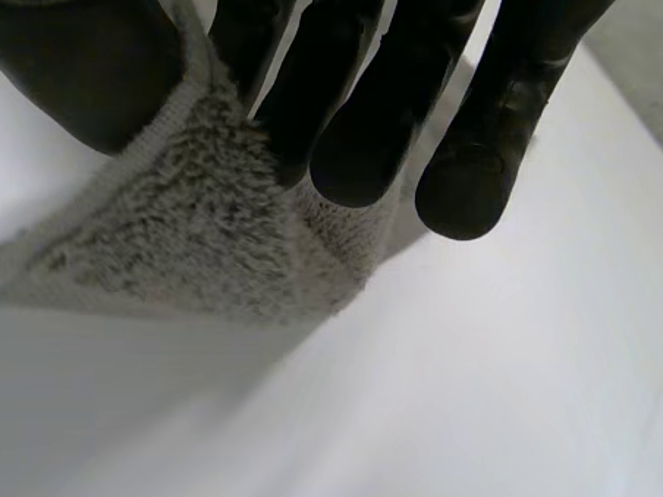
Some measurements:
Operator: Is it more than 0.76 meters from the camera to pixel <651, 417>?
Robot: No
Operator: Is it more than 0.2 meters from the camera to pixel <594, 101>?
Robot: Yes
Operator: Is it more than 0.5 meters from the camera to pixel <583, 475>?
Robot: No
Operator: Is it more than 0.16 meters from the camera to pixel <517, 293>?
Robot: Yes
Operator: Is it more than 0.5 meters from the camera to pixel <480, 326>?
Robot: No
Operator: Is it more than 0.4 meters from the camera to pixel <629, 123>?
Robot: Yes
